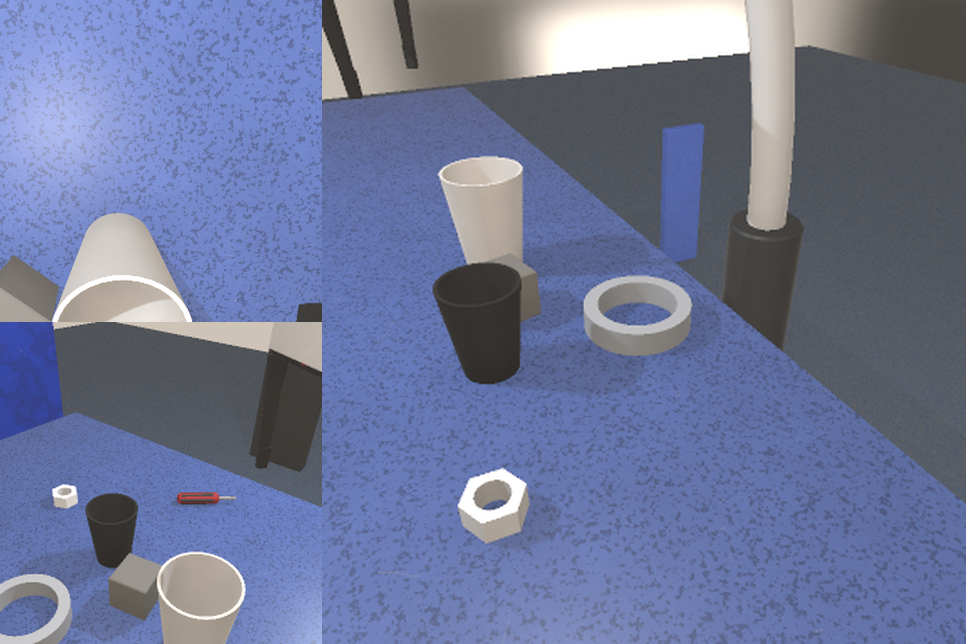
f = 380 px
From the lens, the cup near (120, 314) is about twenty-eight centimetres away.
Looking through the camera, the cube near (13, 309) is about twenty-seven centimetres away.
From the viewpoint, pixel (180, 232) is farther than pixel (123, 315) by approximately five centimetres.
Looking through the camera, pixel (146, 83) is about twenty-nine centimetres away.
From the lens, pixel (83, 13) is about twenty-seven centimetres away.
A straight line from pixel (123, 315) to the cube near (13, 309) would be eight centimetres long.
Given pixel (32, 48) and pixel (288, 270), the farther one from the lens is pixel (288, 270).
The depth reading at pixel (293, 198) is thirty-three centimetres.
